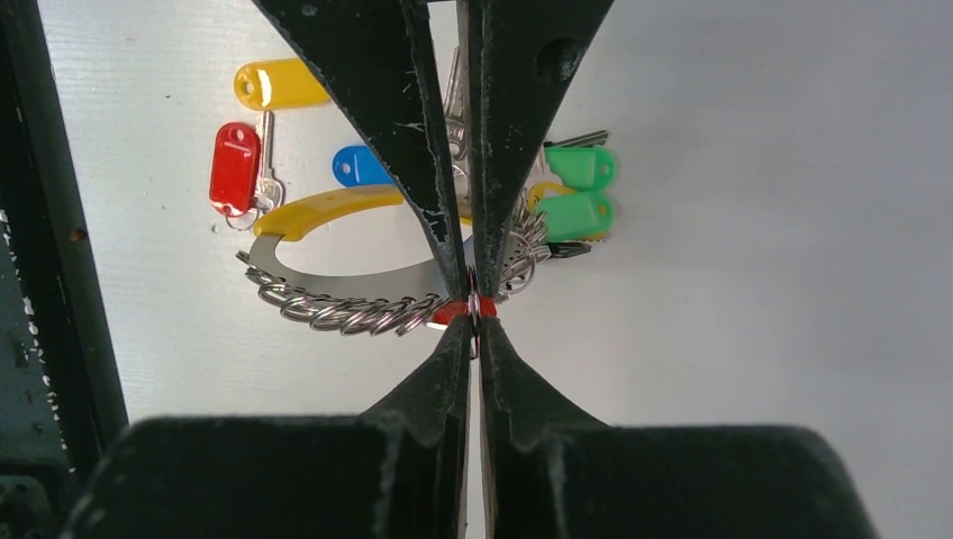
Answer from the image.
Q1. Does the width of the red-tagged key at 236,156 exceed 1 centimetre?
A1. yes

Q2. the move from the red-tagged key at 236,156 to the yellow-tagged key at 275,84 in camera left/right, up/down, forward/back? In cm, please. Roughly is fine. Positive means right and up and forward.
A2. [3, 3, -1]

